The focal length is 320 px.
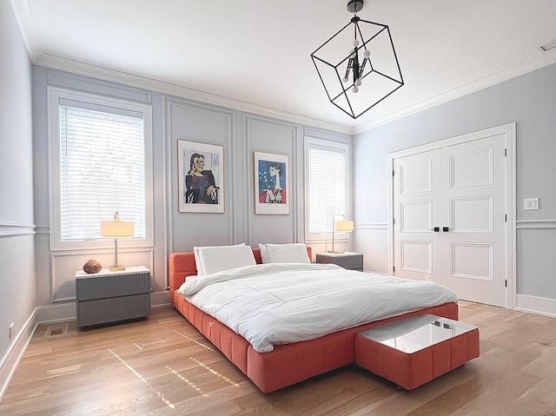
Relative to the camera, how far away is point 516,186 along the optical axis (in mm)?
3725

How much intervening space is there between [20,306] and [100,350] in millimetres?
745

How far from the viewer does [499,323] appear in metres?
3.23

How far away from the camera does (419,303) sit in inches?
104

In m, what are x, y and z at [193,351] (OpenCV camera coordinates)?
(-0.70, 1.18, 2.63)

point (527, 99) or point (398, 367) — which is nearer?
point (398, 367)

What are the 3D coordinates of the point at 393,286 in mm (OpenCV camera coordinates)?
(998, 678, 2770)

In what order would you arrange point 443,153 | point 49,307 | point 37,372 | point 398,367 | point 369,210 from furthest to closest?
point 369,210 > point 443,153 > point 49,307 > point 37,372 > point 398,367

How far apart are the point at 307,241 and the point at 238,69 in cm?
285

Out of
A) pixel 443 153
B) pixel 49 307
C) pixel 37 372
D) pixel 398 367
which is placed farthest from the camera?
pixel 443 153

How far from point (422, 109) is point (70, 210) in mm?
4841

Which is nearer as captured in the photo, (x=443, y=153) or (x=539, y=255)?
(x=539, y=255)

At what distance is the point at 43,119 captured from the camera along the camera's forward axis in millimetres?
3373

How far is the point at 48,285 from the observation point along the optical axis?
3354mm

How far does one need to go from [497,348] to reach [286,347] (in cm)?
185

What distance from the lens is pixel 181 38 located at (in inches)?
121

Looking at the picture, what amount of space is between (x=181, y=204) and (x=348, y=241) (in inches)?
125

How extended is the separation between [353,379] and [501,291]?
9.22 feet

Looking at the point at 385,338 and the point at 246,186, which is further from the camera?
the point at 246,186

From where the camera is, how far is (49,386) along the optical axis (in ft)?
6.78

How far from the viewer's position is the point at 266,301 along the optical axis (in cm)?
234

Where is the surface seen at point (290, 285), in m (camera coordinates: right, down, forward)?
(0.11, 0.70, 2.91)

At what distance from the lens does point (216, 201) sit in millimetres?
4406
